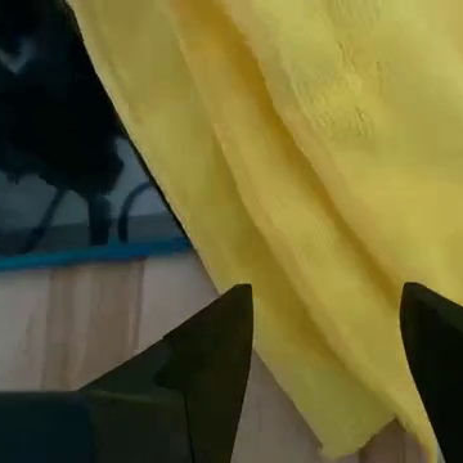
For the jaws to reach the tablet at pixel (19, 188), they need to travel 9.4 cm left, 2.4 cm up and 2.8 cm forward.
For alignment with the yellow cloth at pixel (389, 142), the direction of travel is right.
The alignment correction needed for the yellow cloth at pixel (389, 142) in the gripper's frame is 2.2 cm right and 3.6 cm up.
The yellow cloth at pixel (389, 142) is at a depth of 13.7 cm.
